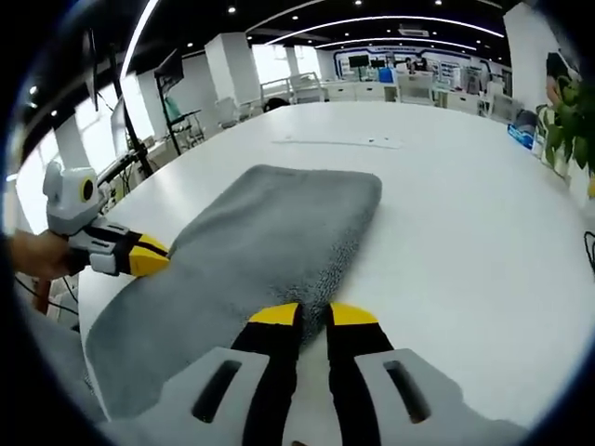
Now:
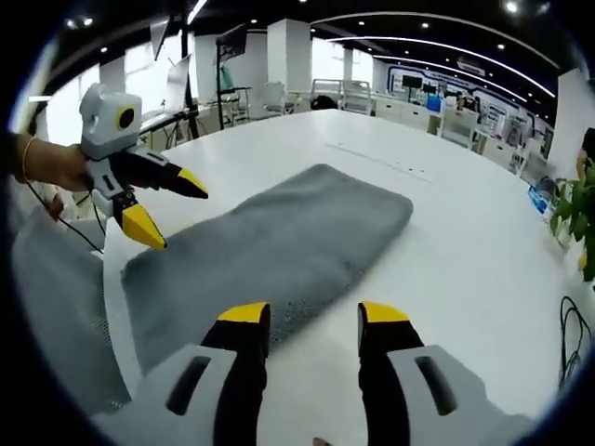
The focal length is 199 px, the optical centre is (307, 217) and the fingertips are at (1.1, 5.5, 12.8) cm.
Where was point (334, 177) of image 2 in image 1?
[274, 176]
